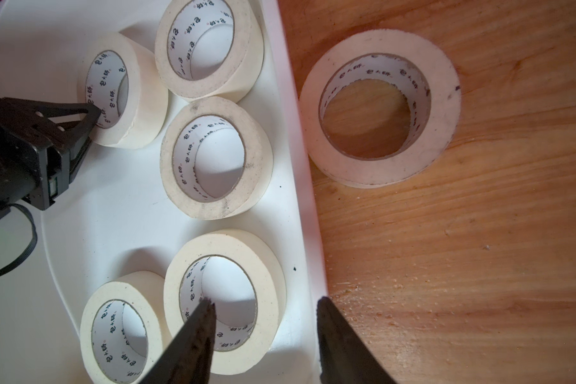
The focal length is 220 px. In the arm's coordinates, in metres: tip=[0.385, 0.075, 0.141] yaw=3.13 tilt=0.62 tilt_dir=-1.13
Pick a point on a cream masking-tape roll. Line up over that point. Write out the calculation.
Cream masking-tape roll: at (393, 56)
Going straight down, the gripper lands at: (304, 254)
Error right in the image ≈ 0.077 m
Error up in the image ≈ 0.154 m
Image right, in the arm's axes = (cos(yaw), sin(yaw)) = (cos(3.13), sin(3.13)) = (-1.000, 0.012)
Image up, in the arm's axes = (-sin(yaw), cos(yaw)) = (-0.012, -1.000)
Move = error right · image right + error up · image up = 0.077 · (-1.000, 0.012) + 0.154 · (-0.012, -1.000) = (-0.079, -0.153) m
New position = tip + move = (0.385, 0.075) + (-0.079, -0.153) = (0.306, -0.078) m
Distance to move = √((-0.079)² + (-0.153)²) = 0.172 m
Already lined up (within 0.02 m)? 0.172 ≥ 0.02, so no
